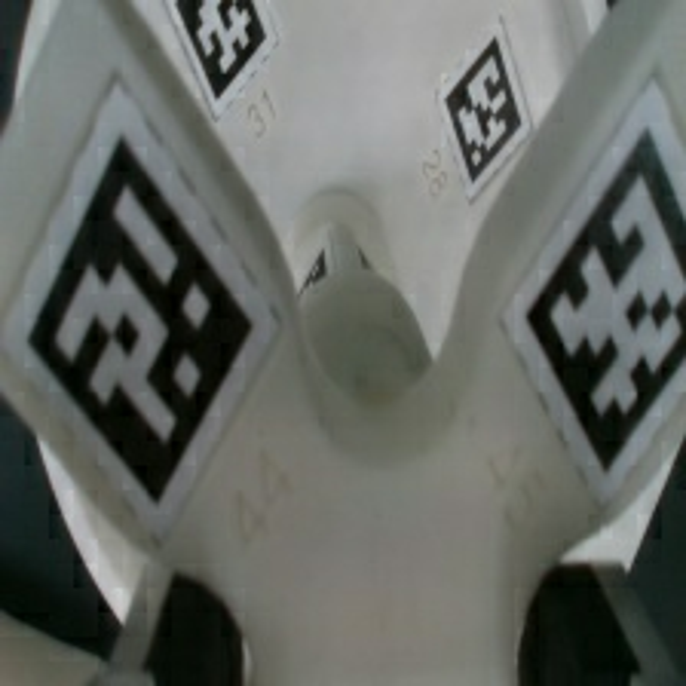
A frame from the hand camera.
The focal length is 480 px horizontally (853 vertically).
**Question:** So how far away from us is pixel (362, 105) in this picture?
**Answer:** ~16 cm

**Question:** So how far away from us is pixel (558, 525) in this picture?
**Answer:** ~7 cm

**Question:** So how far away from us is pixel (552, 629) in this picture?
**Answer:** ~7 cm

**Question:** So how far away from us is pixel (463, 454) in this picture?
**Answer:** ~7 cm

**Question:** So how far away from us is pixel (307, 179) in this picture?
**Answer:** ~16 cm

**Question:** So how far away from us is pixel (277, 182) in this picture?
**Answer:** ~16 cm

